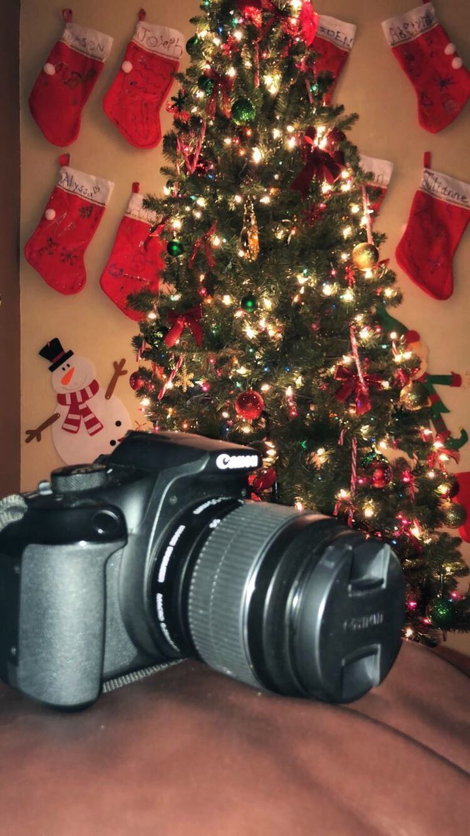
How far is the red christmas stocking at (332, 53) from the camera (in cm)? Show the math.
Edges: (342, 20), (327, 100)
Real span ~ 22.0 cm
Apparent span = sqrt((342 - 327)**2 + (100 - 20)**2) = 81 px
Focal length ~ 630 px
Depth = focal length * real span / apparent span = 630 * 22.0 / 81 = 171.1 cm
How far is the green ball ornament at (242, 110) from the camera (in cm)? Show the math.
Edges: (241, 97), (241, 126)
Real span ~ 4.7 cm
Apparent span = 126 - 97 = 29 px
Depth = focal length * real span / apparent span = 630 * 4.7 / 29 = 102.1 cm
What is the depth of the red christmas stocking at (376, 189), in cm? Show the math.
Edges: (360, 154), (375, 216)
Real span ~ 17.4 cm
Apparent span = sqrt((375 - 360)**2 + (216 - 154)**2) = 64 px
Depth = focal length * real span / apparent span = 630 * 17.4 / 64 = 171.3 cm
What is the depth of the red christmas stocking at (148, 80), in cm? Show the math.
Edges: (158, 25), (128, 144)
Real span ~ 35.2 cm
Apparent span = sqrt((158 - 128)**2 + (144 - 25)**2) = 123 px
Depth = focal length * real span / apparent span = 630 * 35.2 / 123 = 180.3 cm
